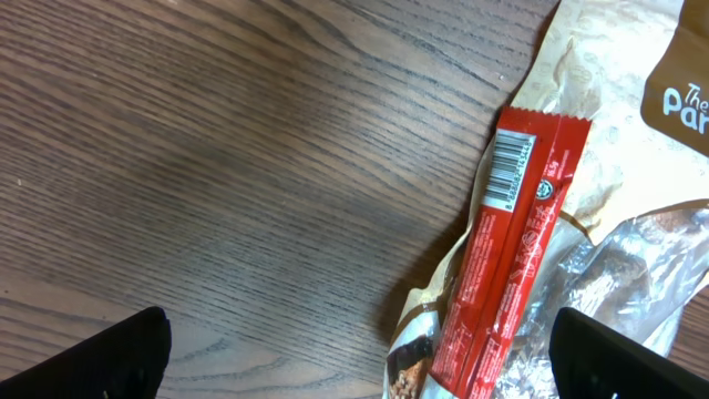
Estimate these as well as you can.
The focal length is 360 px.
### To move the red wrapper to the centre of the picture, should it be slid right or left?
left

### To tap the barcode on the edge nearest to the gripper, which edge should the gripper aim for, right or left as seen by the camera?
left

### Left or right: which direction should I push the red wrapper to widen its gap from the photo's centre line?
right

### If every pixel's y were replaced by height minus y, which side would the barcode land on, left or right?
right

